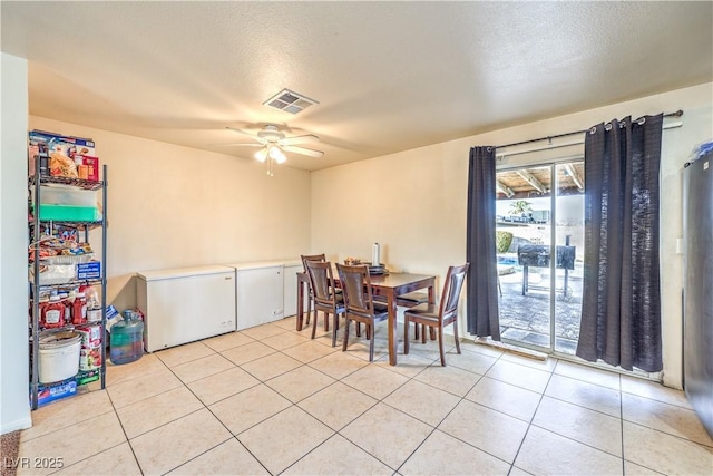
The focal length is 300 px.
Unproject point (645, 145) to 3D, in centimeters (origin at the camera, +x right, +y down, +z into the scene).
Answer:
(236, -75, 248)

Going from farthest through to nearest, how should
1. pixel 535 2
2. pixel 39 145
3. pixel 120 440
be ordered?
pixel 39 145, pixel 120 440, pixel 535 2

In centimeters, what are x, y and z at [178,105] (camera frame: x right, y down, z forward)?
(-158, -118, 271)

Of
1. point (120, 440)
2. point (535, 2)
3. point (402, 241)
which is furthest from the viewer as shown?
point (402, 241)

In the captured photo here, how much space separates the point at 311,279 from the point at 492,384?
7.03 feet

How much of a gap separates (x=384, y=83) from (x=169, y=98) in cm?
181

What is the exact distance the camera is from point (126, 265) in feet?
11.7

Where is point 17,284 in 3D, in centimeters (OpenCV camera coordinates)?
(-225, 31, 202)

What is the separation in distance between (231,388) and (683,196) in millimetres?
3989

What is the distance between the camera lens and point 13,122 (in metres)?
1.99

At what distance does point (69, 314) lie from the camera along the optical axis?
2447 millimetres

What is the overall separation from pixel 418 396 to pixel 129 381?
2.49 metres

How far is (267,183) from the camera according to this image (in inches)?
195

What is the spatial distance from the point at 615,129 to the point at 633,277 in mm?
1248

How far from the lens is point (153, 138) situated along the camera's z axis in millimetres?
3689

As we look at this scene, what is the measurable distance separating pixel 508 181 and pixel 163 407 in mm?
3937

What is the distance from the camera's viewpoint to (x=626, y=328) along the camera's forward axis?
252 cm

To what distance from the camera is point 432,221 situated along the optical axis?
3.97 metres

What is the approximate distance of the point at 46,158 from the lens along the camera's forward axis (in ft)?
7.45

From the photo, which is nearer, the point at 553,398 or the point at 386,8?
the point at 386,8

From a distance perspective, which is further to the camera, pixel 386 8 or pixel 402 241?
pixel 402 241

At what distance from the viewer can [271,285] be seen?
4352mm

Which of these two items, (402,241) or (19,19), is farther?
(402,241)
